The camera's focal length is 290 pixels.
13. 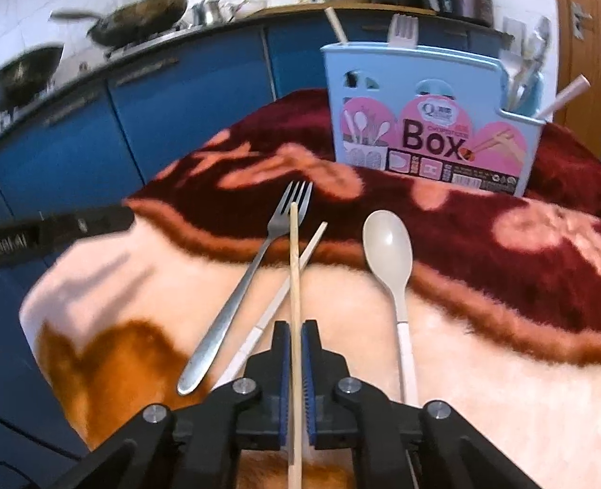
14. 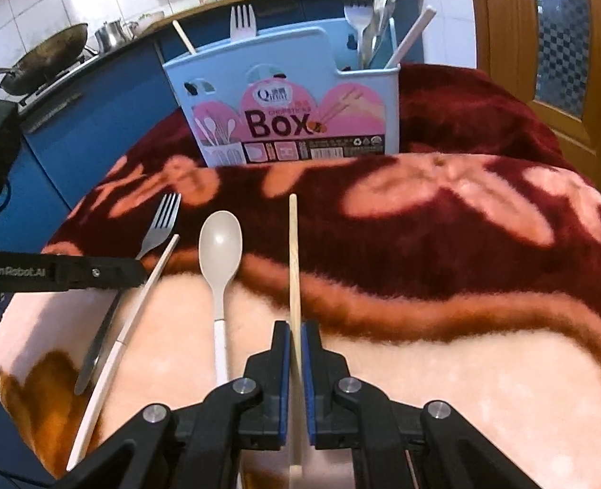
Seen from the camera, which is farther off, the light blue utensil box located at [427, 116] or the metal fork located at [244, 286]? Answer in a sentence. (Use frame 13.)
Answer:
Given the light blue utensil box located at [427, 116] and the metal fork located at [244, 286], the farther one from the lens is the light blue utensil box.
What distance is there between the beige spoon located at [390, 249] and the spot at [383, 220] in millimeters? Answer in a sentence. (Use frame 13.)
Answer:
Taking depth into account, the beige spoon located at [390, 249] and the spot at [383, 220] are 22 millimetres apart.
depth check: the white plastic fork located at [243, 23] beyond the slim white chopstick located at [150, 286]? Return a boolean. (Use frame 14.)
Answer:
True
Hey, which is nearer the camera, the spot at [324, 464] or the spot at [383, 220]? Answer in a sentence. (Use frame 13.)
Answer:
For the spot at [324, 464] versus the spot at [383, 220], closer to the camera is the spot at [324, 464].
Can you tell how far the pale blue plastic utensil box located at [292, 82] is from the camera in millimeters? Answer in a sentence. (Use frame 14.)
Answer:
The range from the camera to the pale blue plastic utensil box located at [292, 82] is 189 millimetres.
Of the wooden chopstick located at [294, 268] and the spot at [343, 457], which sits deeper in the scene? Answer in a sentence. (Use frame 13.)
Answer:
Of the wooden chopstick located at [294, 268] and the spot at [343, 457], the one with the larger depth is the wooden chopstick located at [294, 268].
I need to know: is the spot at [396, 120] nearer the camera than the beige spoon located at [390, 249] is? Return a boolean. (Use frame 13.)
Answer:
False
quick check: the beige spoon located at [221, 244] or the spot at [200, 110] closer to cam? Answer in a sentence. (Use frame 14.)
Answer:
Between the beige spoon located at [221, 244] and the spot at [200, 110], the one closer to the camera is the beige spoon located at [221, 244].
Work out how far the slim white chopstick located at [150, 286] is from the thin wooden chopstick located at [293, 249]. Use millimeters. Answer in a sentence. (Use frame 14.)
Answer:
The slim white chopstick located at [150, 286] and the thin wooden chopstick located at [293, 249] sit about 95 millimetres from each other.
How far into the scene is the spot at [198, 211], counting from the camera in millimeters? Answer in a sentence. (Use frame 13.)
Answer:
Judging by eye, the spot at [198, 211] is 238 millimetres from the camera.
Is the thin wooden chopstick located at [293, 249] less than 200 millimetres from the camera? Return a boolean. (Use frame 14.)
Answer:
True
